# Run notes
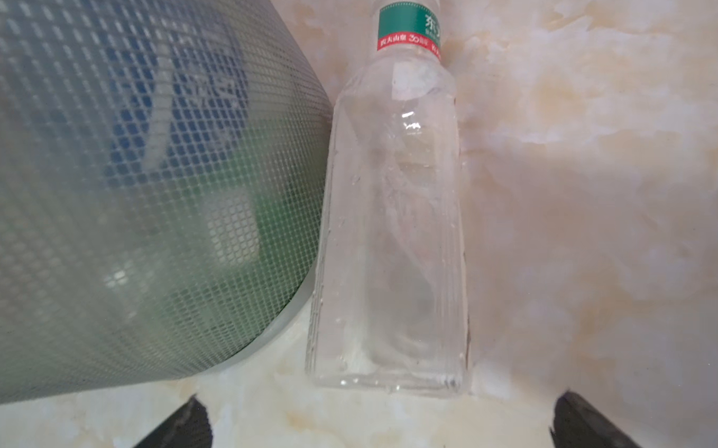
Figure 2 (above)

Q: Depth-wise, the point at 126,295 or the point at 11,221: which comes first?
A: The point at 11,221 is closer.
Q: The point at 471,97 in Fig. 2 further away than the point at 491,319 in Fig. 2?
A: yes
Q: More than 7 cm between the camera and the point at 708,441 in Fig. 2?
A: yes
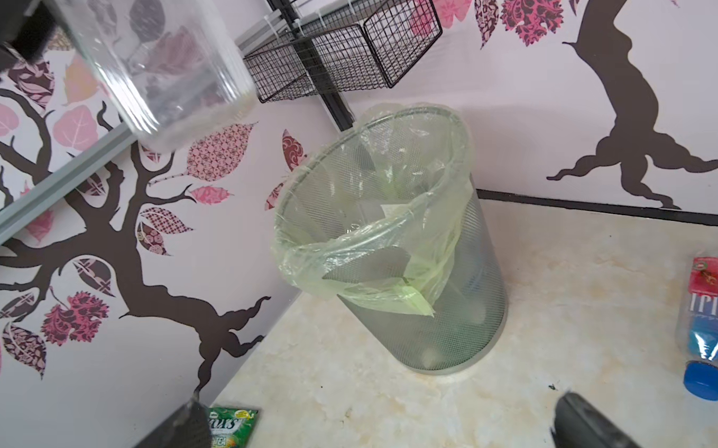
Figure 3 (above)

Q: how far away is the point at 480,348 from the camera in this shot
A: I'd say 49.2 cm.
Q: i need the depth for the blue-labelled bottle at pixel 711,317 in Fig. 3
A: Maybe 35.0 cm.
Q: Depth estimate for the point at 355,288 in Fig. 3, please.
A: About 36.5 cm from the camera.
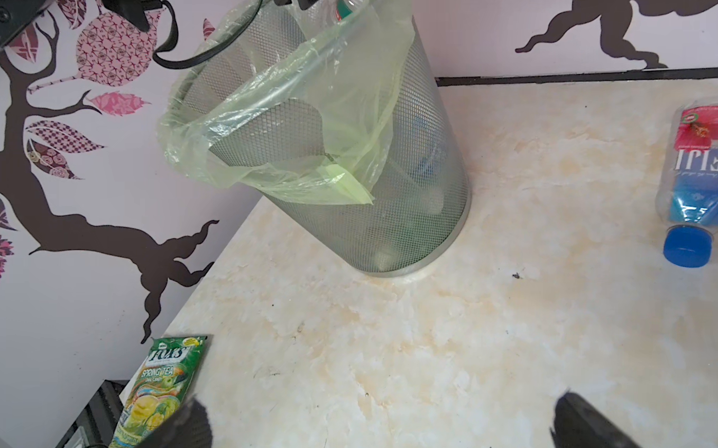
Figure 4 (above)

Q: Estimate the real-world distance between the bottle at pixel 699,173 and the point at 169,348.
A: Just about 71.6 cm.
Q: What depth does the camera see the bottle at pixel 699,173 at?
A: Around 28.9 cm.
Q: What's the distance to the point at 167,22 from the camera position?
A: It's roughly 63.1 cm from the lens.
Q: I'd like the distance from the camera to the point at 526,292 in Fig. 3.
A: Close to 53.7 cm.
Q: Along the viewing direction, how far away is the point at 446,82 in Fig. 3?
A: It's 64.9 cm away.
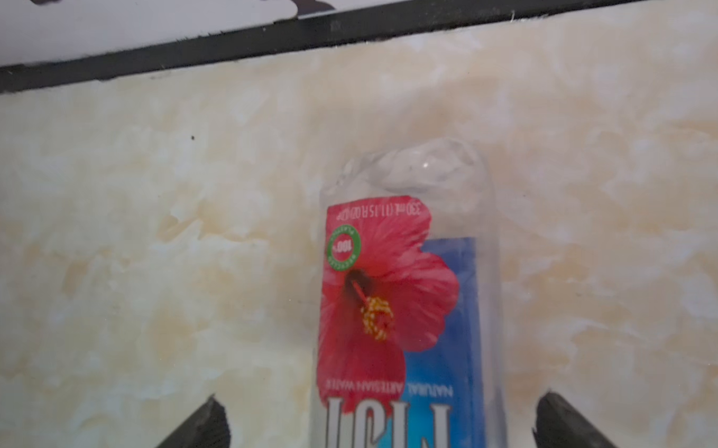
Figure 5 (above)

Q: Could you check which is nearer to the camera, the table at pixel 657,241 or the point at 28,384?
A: The table at pixel 657,241 is nearer.
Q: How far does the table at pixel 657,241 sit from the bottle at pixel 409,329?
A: Close to 10.5 cm.
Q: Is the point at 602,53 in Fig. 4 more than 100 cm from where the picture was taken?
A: no
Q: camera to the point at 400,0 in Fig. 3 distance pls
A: 58.0 cm from the camera.
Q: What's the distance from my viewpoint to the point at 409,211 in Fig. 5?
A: Close to 10.1 cm.
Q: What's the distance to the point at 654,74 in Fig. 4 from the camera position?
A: 44.0 cm, roughly.
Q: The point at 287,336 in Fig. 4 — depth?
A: Estimated at 51.2 cm.
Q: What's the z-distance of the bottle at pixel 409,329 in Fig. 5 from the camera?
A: About 9.3 cm from the camera.
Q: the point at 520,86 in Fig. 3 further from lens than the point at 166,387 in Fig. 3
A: no
